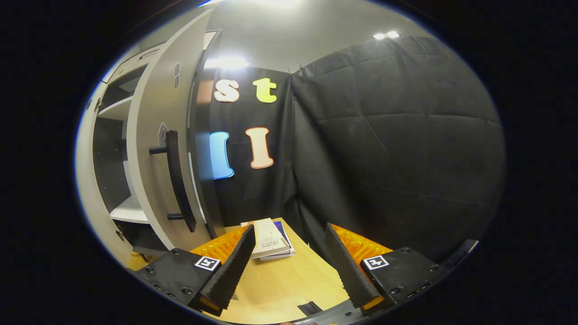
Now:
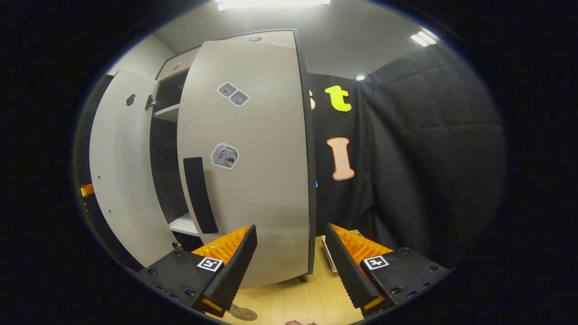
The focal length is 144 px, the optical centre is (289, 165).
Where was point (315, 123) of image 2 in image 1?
[235, 113]
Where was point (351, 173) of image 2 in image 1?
[270, 162]
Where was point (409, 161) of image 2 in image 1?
[327, 150]
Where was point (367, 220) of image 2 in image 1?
[293, 209]
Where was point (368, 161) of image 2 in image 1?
[289, 150]
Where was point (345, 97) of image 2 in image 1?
[272, 89]
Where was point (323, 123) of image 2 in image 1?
[244, 114]
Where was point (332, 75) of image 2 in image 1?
[265, 68]
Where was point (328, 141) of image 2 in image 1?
[247, 131]
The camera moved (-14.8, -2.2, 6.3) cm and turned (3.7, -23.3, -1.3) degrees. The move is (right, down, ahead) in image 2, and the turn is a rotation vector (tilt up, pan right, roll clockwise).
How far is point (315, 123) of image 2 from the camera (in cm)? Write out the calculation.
In image 1: (235, 113)
Lens distortion: too large to triangulate
Estimated depth ≈ 90.1 cm
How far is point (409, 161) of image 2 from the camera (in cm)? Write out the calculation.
In image 1: (327, 150)
Lens distortion: too large to triangulate
Estimated depth ≈ 61.2 cm
